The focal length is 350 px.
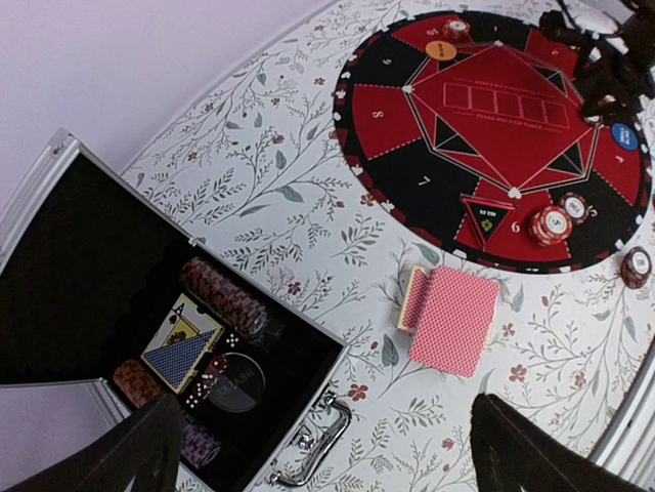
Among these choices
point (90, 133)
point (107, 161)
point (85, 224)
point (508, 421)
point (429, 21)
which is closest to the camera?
point (508, 421)

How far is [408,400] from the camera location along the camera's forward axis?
0.306m

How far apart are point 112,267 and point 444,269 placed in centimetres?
30.3

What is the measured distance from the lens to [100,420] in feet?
1.162

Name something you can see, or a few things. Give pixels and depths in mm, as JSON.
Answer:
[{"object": "case", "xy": [308, 405], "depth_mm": 288}, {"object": "pink-backed card deck", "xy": [452, 319], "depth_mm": 294}]

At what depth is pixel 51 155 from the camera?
0.169 meters

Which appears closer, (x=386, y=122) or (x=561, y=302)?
(x=561, y=302)

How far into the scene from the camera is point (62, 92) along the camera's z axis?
13.21 inches

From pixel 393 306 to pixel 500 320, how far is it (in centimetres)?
11.3

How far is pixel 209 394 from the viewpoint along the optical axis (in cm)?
31.0

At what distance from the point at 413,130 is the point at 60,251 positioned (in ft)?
1.304

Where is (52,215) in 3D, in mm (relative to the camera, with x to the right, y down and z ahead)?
(-180, -17, 182)

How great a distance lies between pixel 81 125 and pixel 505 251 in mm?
561

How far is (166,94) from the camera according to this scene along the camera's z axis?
468mm

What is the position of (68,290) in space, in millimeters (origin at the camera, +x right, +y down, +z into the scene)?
(-210, 40, 231)

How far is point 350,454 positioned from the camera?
294mm

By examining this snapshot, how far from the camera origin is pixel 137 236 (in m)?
0.280

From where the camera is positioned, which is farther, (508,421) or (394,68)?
(394,68)
